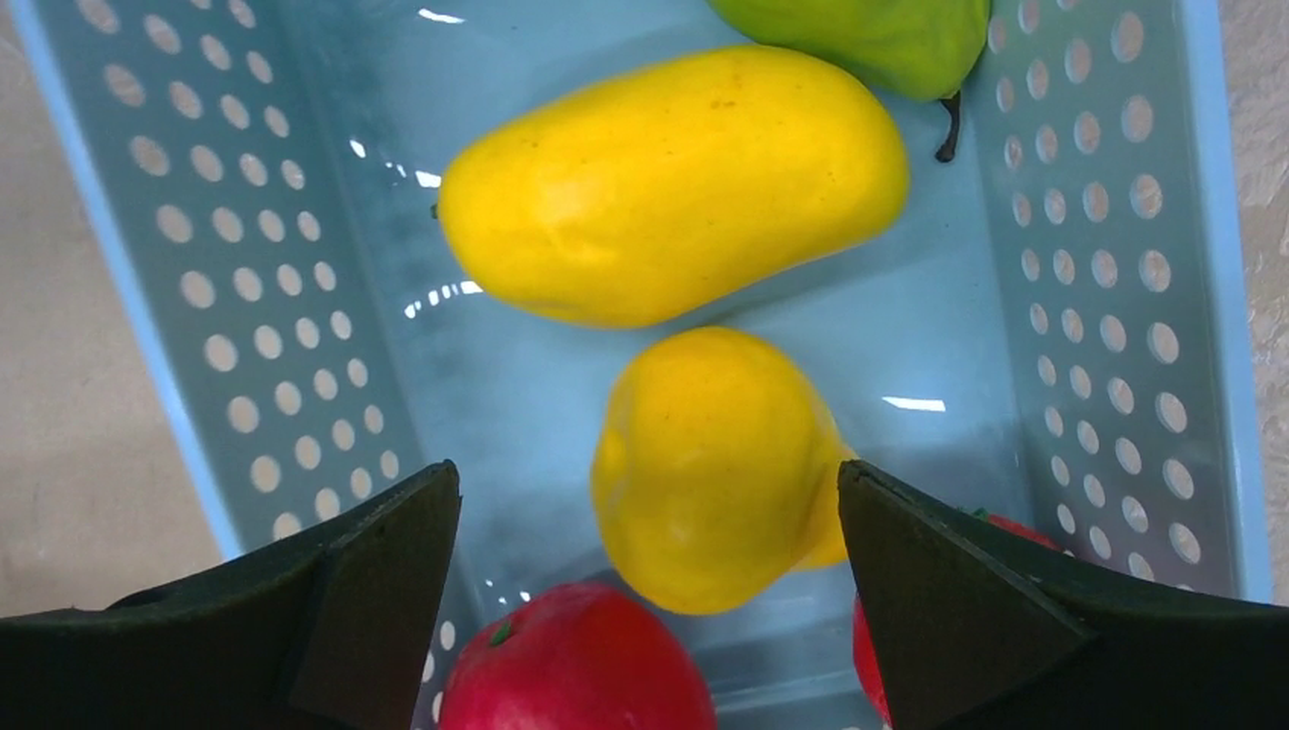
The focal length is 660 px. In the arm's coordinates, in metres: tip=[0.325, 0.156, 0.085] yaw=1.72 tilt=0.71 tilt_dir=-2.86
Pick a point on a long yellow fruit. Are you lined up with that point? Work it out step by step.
Long yellow fruit: pixel (671, 183)
Spot straight below the gripper: (651, 484)
Offset right in the picture ≈ 0.004 m
Offset up in the picture ≈ 0.068 m
Picture right, in the arm's axes = (cos(yaw), sin(yaw)) = (cos(1.72), sin(1.72)) = (-0.149, 0.989)
Picture up, in the arm's axes = (-sin(yaw), cos(yaw)) = (-0.989, -0.149)
Move = offset right * picture right + offset up * picture up = 0.004 * (-0.149, 0.989) + 0.068 * (-0.989, -0.149) = (-0.068, -0.006) m
Goal = tip + move = (0.325, 0.156) + (-0.068, -0.006) = (0.257, 0.150) m
Length of the move = sqrt((-0.068)^2 + (-0.006)^2) = 0.068 m
Lined up (within 0.02 m)? 0.068 >= 0.02, so no
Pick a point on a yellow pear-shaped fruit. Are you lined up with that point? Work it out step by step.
Yellow pear-shaped fruit: pixel (715, 464)
Spot straight below the gripper: (651, 484)
Offset right in the picture ≈ 0.015 m
Offset up in the picture ≈ 0.006 m
Picture right, in the arm's axes = (cos(yaw), sin(yaw)) = (cos(1.72), sin(1.72)) = (-0.149, 0.989)
Picture up, in the arm's axes = (-sin(yaw), cos(yaw)) = (-0.989, -0.149)
Move = offset right * picture right + offset up * picture up = 0.015 * (-0.149, 0.989) + 0.006 * (-0.989, -0.149) = (-0.008, 0.014) m
Goal = tip + move = (0.325, 0.156) + (-0.008, 0.014) = (0.317, 0.170) m
Length of the move = sqrt((-0.008)^2 + 0.014^2) = 0.016 m
Lined up (within 0.02 m)? 0.016 < 0.02, so yes
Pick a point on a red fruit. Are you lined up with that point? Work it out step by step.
Red fruit: pixel (578, 669)
Spot straight below the gripper: (651, 484)
Offset right in the picture ≈ -0.020 m
Offset up in the picture ≈ -0.051 m
Picture right, in the arm's axes = (cos(yaw), sin(yaw)) = (cos(1.72), sin(1.72)) = (-0.149, 0.989)
Picture up, in the arm's axes = (-sin(yaw), cos(yaw)) = (-0.989, -0.149)
Move = offset right * picture right + offset up * picture up = -0.020 * (-0.149, 0.989) + (-0.051) * (-0.989, -0.149) = (0.053, -0.012) m
Goal = tip + move = (0.325, 0.156) + (0.053, -0.012) = (0.378, 0.144) m
Length of the move = sqrt(0.053^2 + (-0.012)^2) = 0.054 m
Lined up (within 0.02 m)? 0.054 >= 0.02, so no
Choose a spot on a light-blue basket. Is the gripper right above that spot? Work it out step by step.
Light-blue basket: pixel (213, 304)
Spot straight below the gripper: (651, 484)
Offset right in the picture ≈ -0.100 m
Offset up in the picture ≈ 0.042 m
Picture right, in the arm's axes = (cos(yaw), sin(yaw)) = (cos(1.72), sin(1.72)) = (-0.149, 0.989)
Picture up, in the arm's axes = (-sin(yaw), cos(yaw)) = (-0.989, -0.149)
Move = offset right * picture right + offset up * picture up = -0.100 * (-0.149, 0.989) + 0.042 * (-0.989, -0.149) = (-0.027, -0.105) m
Goal = tip + move = (0.325, 0.156) + (-0.027, -0.105) = (0.298, 0.051) m
Length of the move = sqrt((-0.027)^2 + (-0.105)^2) = 0.108 m
Lined up (within 0.02 m)? 0.108 >= 0.02, so no
